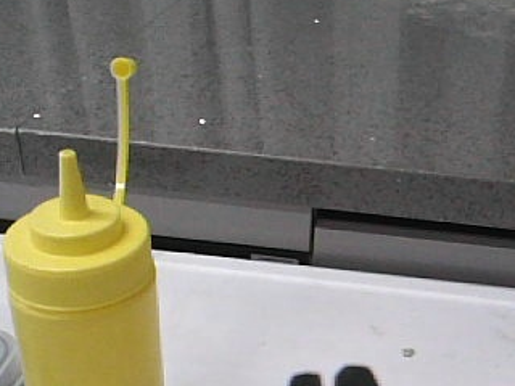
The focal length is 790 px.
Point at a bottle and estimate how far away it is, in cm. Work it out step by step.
Pixel: (79, 253)
Endpoints: (12, 309), (154, 295)
Span in the image = sqrt((154 - 12)**2 + (309 - 295)**2) = 143 px
Physical span ~ 5.8 cm
Distance from the camera = focal length * physical span / span in the image = 790 * 5.8 / 143 = 32.0 cm
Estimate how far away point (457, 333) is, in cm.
55.6
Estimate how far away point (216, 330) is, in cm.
54.9
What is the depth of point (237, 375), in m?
0.509
